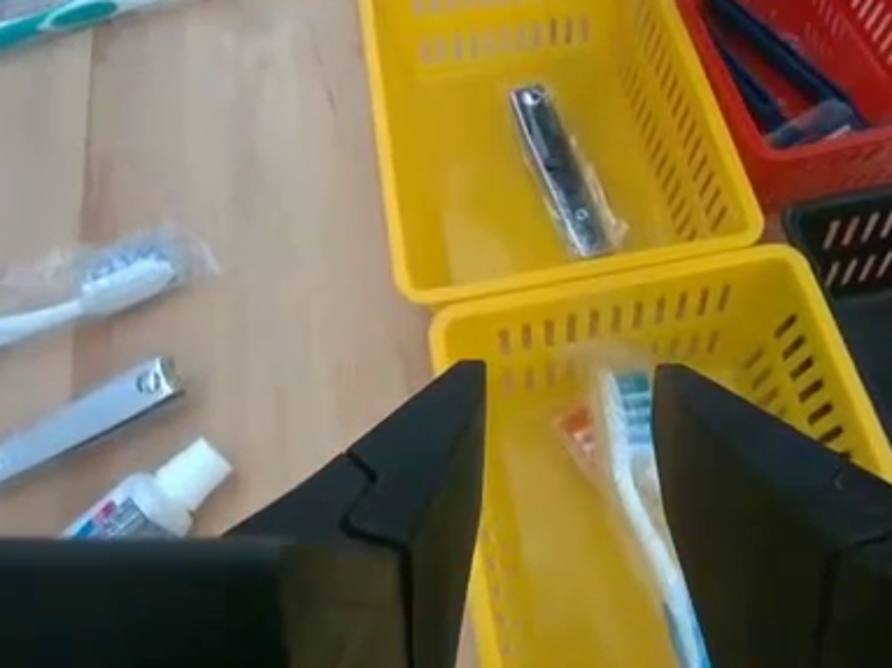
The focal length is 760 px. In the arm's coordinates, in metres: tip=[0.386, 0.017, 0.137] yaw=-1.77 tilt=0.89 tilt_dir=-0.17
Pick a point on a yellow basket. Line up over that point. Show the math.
Yellow basket: pixel (497, 15)
Spot straight below the gripper: (569, 560)
Error right in the image ≈ -0.024 m
Error up in the image ≈ 0.213 m
Image right, in the arm's axes = (cos(yaw), sin(yaw)) = (cos(-1.77), sin(-1.77)) = (-0.198, -0.980)
Image up, in the arm's axes = (-sin(yaw), cos(yaw)) = (0.980, -0.198)
Move = error right · image right + error up · image up = -0.024 · (-0.198, -0.980) + 0.213 · (0.980, -0.198) = (0.213, -0.019) m
Goal = tip + move = (0.386, 0.017) + (0.213, -0.019) = (0.599, -0.002) m
Distance to move = √(0.213² + (-0.019)²) = 0.214 m
Lined up before moving (within 0.02 m)? 0.214 ≥ 0.02, so no
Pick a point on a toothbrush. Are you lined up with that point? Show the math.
Toothbrush: pixel (133, 271)
Spot straight below the gripper: (569, 560)
Error right in the image ≈ -0.156 m
Error up in the image ≈ 0.098 m
Image right, in the arm's axes = (cos(yaw), sin(yaw)) = (cos(-1.77), sin(-1.77)) = (-0.198, -0.980)
Image up, in the arm's axes = (-sin(yaw), cos(yaw)) = (0.980, -0.198)
Move = error right · image right + error up · image up = -0.156 · (-0.198, -0.980) + 0.098 · (0.980, -0.198) = (0.127, 0.133) m
Goal = tip + move = (0.386, 0.017) + (0.127, 0.133) = (0.513, 0.150) m
Distance to move = √(0.127² + 0.133²) = 0.184 m
Lined up (within 0.02 m)? 0.184 ≥ 0.02, so no
